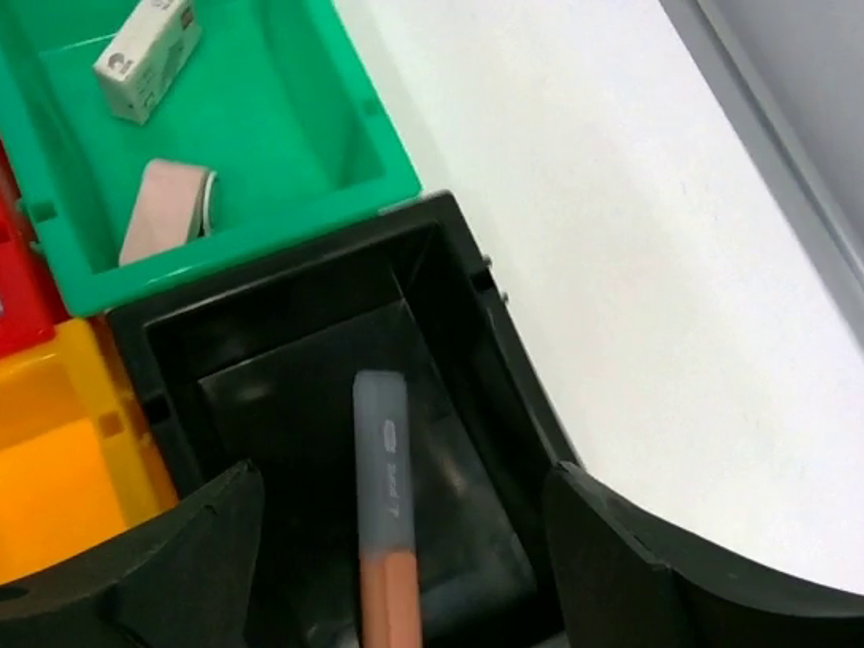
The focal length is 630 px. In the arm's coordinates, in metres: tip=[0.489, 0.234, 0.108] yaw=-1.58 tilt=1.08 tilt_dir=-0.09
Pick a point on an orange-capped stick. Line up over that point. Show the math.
Orange-capped stick: at (391, 596)
Spot straight below the gripper: (364, 498)
Offset right in the picture ~ 0.010 m
Offset up in the picture ~ -0.037 m
Picture right, in the arm's axes = (cos(yaw), sin(yaw)) = (cos(-1.58), sin(-1.58)) = (-0.009, -1.000)
Picture up, in the arm's axes = (-sin(yaw), cos(yaw)) = (1.000, -0.009)
Move = offset right * picture right + offset up * picture up = 0.010 * (-0.009, -1.000) + (-0.037) * (1.000, -0.009) = (-0.037, -0.010) m
New position = tip + move = (0.489, 0.234) + (-0.037, -0.010) = (0.452, 0.224) m
Length of the move = sqrt((-0.037)**2 + (-0.010)**2) = 0.038 m
Lined up before moving (within 0.02 m)? 0.038 >= 0.02, so no
